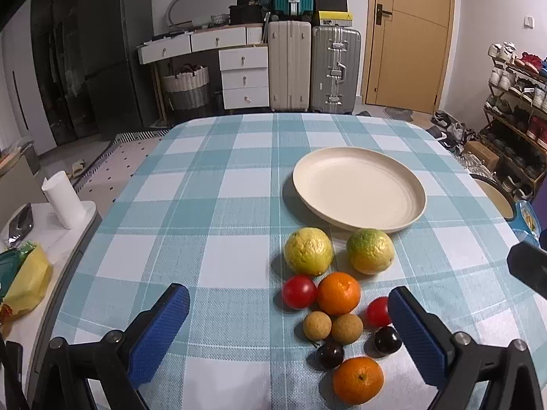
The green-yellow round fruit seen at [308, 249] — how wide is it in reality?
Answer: Somewhere near 48 mm.
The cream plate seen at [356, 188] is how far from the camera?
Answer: The camera is 348 mm from the cream plate seen at [356, 188].
